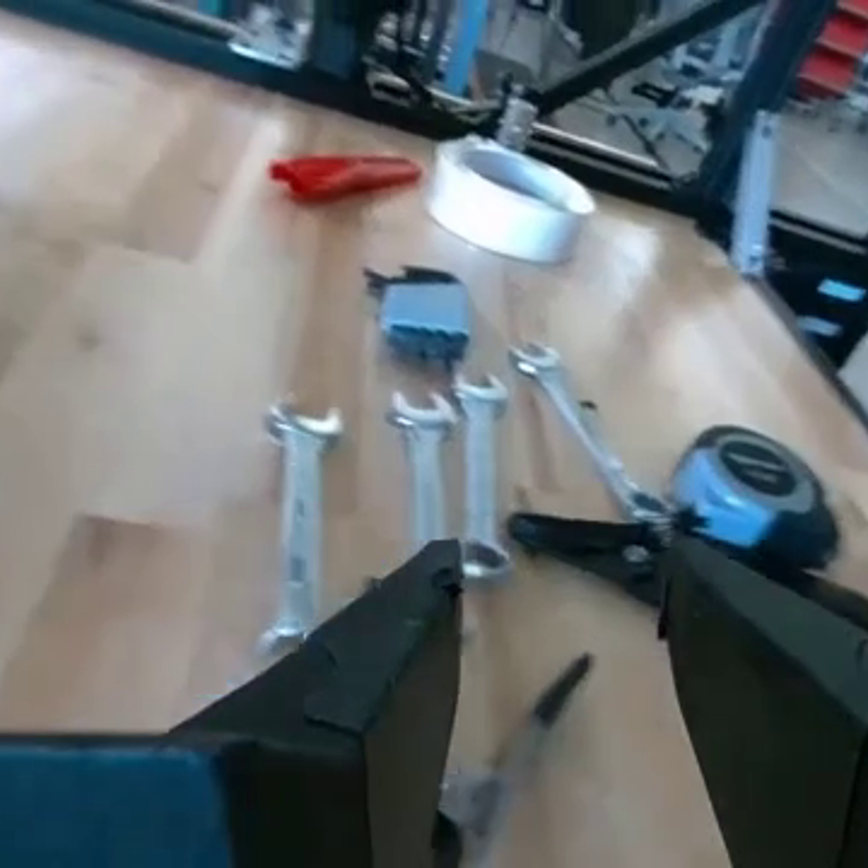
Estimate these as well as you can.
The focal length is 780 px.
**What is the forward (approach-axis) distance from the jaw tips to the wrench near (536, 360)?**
Roughly 0.307 metres ahead of the tips.

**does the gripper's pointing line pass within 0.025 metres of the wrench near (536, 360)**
nope

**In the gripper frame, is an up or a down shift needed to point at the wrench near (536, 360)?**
You'd move down.

